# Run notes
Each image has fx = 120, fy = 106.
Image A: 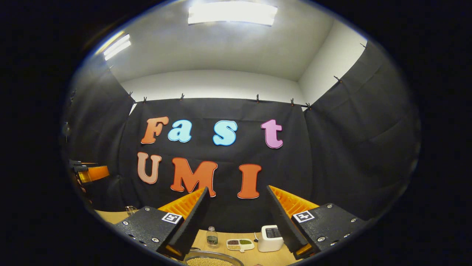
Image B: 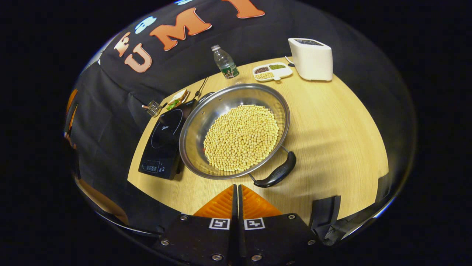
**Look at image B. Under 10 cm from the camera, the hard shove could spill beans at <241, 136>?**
No.

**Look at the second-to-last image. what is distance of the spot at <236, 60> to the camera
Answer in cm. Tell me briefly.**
191.7 cm.

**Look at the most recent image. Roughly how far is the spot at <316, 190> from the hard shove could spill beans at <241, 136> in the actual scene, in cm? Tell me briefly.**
approx 19.2 cm

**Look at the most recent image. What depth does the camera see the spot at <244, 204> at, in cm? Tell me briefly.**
Looks like 9.3 cm.

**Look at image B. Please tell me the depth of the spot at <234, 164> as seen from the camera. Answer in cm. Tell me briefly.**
Approximately 22.3 cm.

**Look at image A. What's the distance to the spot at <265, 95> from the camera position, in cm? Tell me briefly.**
About 200.9 cm.

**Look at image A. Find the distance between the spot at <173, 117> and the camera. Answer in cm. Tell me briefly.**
87.4 cm from the camera.

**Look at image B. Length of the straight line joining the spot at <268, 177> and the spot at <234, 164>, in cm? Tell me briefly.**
That's roughly 7.7 cm.

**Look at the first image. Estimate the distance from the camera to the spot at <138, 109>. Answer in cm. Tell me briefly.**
The camera is 87.8 cm from the spot at <138, 109>.

